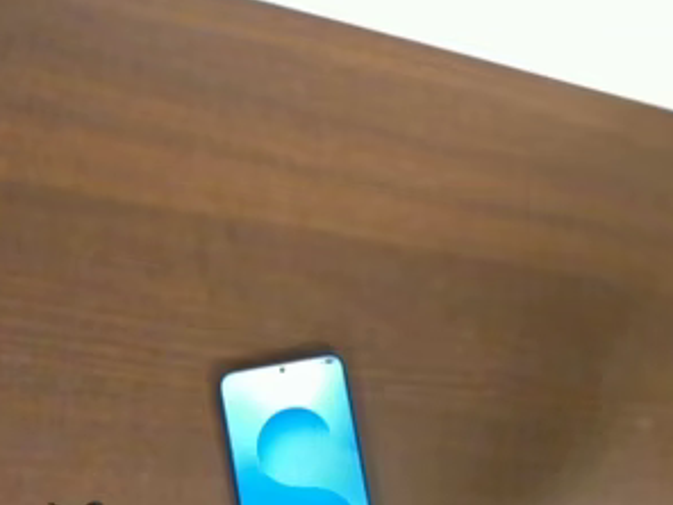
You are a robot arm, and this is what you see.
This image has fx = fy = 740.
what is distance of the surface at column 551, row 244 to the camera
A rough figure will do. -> 52 cm
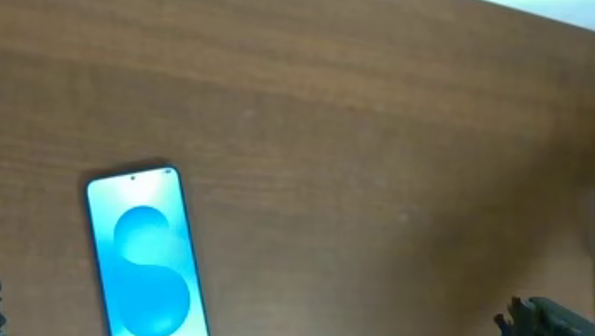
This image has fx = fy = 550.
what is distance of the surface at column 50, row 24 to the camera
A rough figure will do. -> 42 cm
